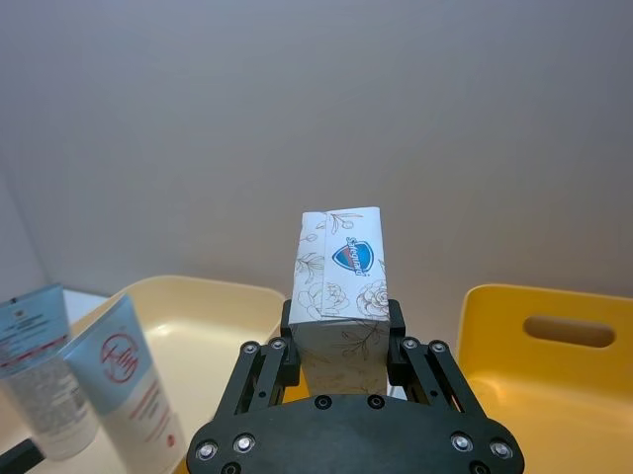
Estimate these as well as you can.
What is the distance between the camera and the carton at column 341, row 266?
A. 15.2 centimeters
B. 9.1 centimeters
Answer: A. 15.2 centimeters
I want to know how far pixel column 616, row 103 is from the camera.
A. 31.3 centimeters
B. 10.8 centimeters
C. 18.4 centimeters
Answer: A. 31.3 centimeters
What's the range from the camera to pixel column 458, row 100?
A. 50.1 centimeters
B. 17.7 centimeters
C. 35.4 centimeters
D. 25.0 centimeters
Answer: C. 35.4 centimeters
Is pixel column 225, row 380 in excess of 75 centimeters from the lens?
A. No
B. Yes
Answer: A. No
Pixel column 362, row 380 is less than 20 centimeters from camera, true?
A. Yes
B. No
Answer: A. Yes
